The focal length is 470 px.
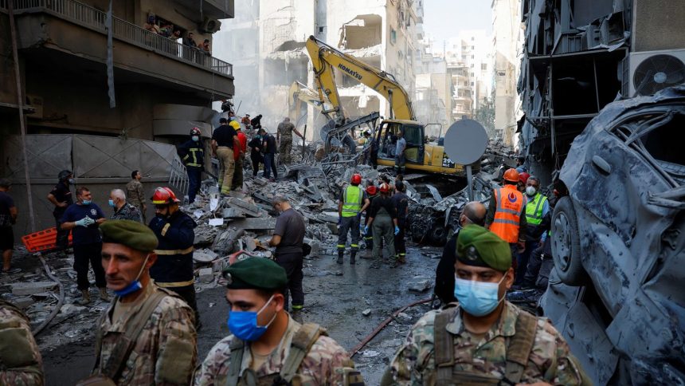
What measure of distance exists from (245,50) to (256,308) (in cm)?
5012

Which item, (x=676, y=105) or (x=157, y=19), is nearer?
(x=676, y=105)

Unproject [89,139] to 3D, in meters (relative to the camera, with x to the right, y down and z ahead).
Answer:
(-5.86, -1.25, 10.91)

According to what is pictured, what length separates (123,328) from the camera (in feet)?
7.77

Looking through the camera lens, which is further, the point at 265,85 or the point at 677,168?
the point at 265,85

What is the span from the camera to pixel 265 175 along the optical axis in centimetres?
1666

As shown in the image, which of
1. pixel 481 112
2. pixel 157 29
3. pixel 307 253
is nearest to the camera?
pixel 307 253

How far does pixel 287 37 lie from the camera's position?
4481 centimetres

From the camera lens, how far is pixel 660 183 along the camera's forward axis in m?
3.27

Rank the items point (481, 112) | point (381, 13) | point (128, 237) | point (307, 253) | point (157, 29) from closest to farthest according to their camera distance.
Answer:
point (128, 237)
point (307, 253)
point (157, 29)
point (381, 13)
point (481, 112)

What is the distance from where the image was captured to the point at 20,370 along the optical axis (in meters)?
2.19

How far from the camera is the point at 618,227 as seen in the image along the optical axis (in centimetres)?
356

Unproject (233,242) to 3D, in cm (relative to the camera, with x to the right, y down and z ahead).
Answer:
(-226, 104, 980)

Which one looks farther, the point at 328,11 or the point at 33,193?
the point at 328,11

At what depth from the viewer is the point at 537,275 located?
25.7 ft

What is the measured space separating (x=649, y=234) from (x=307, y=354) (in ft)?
8.09

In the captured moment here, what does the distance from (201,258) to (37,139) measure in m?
5.10

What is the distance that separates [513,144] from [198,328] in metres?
45.8

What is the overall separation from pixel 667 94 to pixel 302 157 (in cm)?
1860

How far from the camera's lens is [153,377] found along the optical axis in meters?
2.32

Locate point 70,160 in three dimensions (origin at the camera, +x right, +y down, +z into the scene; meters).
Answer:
(-6.08, -0.72, 10.52)

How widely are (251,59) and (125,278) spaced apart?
157ft

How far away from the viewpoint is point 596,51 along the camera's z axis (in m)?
11.2
